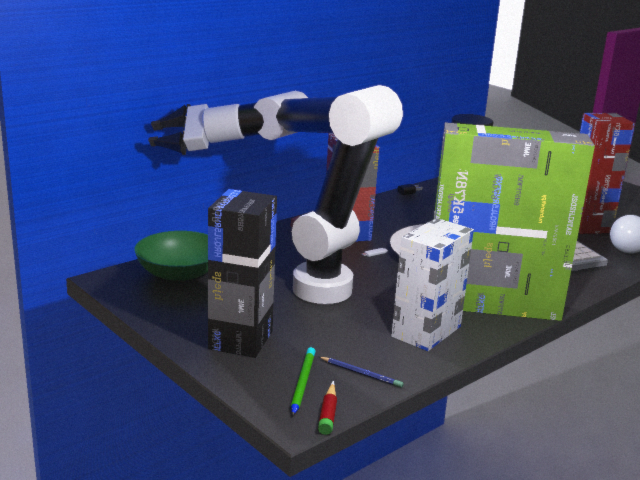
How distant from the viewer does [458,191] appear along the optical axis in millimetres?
1178

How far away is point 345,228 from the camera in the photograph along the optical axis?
122.4 cm

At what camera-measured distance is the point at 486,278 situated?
122.4cm

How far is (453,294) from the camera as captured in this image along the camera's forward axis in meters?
1.15

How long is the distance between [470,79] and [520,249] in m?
0.91

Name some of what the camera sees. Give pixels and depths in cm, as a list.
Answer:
- box (605, 169): 150.5 cm

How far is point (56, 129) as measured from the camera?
4.453 feet

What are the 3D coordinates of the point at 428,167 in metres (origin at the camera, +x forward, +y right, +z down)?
(2.022, 0.259, -0.173)

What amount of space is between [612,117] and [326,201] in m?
0.62

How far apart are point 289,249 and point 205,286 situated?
0.636 ft

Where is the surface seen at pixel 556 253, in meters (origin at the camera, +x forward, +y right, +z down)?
(1.197, 0.334, 0.019)

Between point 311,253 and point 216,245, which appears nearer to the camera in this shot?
point 216,245

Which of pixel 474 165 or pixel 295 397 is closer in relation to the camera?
pixel 295 397

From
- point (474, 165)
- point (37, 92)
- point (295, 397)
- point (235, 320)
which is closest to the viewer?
point (295, 397)

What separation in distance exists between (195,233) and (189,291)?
13.3cm

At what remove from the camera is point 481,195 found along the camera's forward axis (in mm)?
1176

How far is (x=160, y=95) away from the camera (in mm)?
1464

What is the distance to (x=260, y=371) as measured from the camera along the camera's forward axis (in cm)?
107.2
